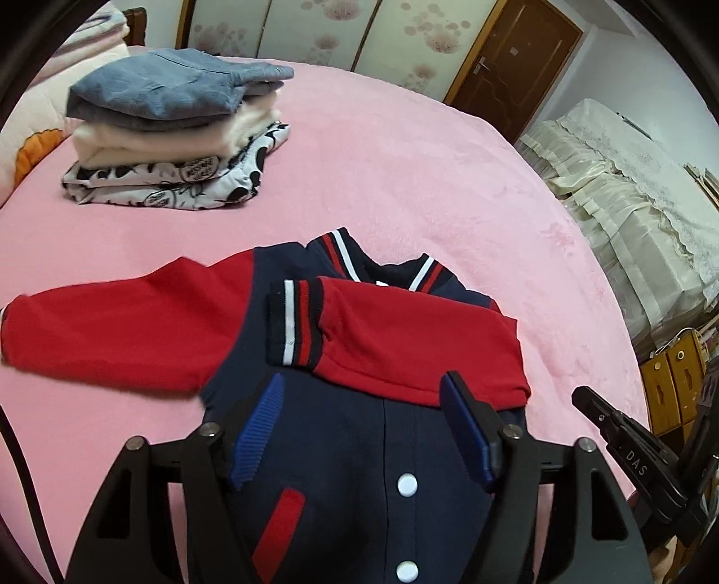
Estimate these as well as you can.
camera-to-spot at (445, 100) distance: 1439 mm
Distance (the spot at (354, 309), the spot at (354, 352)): 37 mm
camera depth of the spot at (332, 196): 358 mm
